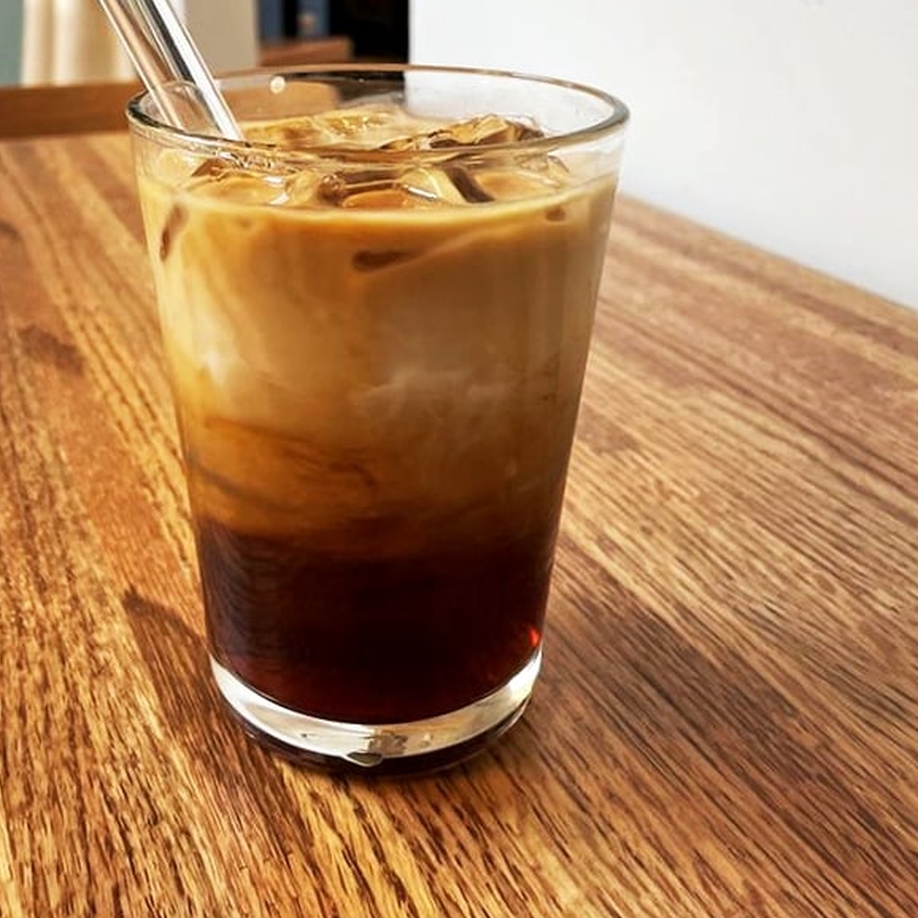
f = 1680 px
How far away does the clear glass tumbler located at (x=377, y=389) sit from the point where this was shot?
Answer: Approx. 278 millimetres
